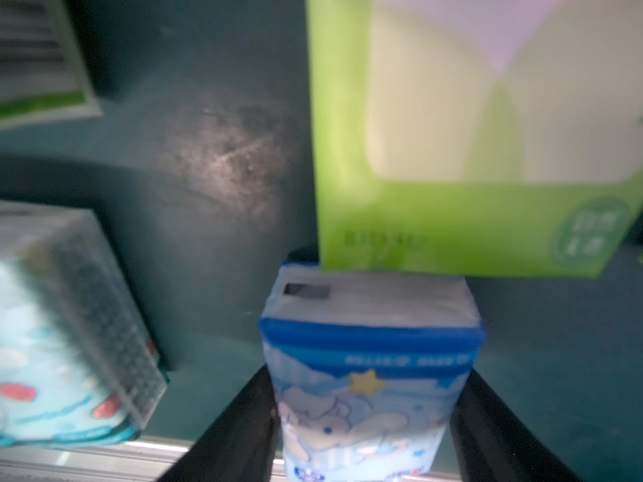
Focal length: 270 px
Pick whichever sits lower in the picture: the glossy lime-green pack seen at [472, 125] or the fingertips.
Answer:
the fingertips
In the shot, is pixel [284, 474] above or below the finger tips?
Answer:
below
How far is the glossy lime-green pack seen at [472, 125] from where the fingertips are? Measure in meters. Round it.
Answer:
0.09 meters
